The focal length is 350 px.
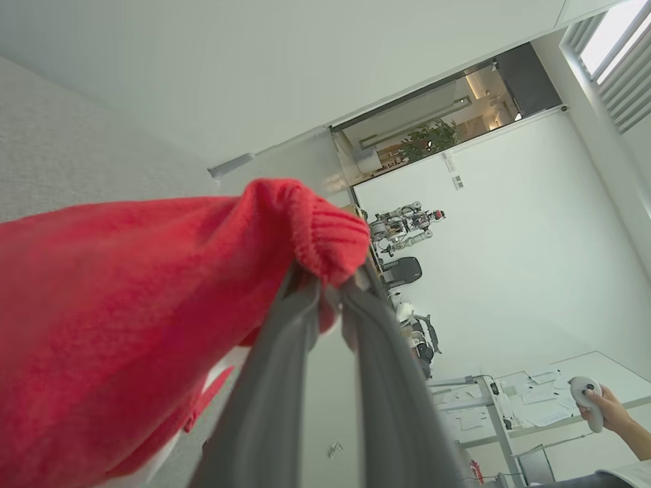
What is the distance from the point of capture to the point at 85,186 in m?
0.347

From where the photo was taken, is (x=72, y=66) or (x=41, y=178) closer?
(x=41, y=178)

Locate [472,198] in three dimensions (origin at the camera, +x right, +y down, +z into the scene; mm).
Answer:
(1522, -481, 3522)

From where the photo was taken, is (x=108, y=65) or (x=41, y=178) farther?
(x=108, y=65)

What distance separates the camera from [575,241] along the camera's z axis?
124.54 inches

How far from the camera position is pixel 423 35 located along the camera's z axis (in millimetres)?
793

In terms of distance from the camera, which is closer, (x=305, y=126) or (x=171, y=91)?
(x=171, y=91)

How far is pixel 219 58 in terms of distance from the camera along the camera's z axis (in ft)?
2.354

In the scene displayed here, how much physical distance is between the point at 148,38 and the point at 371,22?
46.0 cm

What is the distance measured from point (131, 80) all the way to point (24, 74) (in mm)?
424

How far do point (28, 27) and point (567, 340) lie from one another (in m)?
3.935

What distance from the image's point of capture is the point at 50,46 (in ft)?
1.888

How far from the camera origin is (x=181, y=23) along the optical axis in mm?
614

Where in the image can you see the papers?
[536,398]

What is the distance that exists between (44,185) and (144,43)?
0.479m

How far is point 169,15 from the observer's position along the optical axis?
59.1cm

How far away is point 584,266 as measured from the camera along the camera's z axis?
10.271 ft

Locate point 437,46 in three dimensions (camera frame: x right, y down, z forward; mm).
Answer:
(283, -499, 835)
